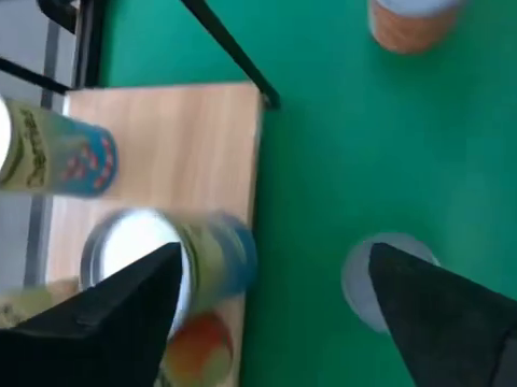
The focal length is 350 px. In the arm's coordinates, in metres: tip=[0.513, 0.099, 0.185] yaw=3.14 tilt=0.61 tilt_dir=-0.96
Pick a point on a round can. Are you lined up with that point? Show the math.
Round can: at (212, 235)
Going straight down, the gripper lands at: (344, 249)
Error right in the picture ≈ -0.064 m
Error up in the picture ≈ 0.009 m
Picture right, in the arm's axes = (cos(yaw), sin(yaw)) = (cos(3.14), sin(3.14)) = (-1.000, 0.002)
Picture up, in the arm's axes = (-sin(yaw), cos(yaw)) = (-0.002, -1.000)
Move = error right · picture right + error up · picture up = -0.064 · (-1.000, 0.002) + 0.009 · (-0.002, -1.000) = (0.064, -0.009) m
Goal = tip + move = (0.513, 0.099) + (0.064, -0.009) = (0.577, 0.090) m
Distance to move = √(0.064² + (-0.009)²) = 0.065 m
Lined up (within 0.02 m)? 0.065 ≥ 0.02, so no
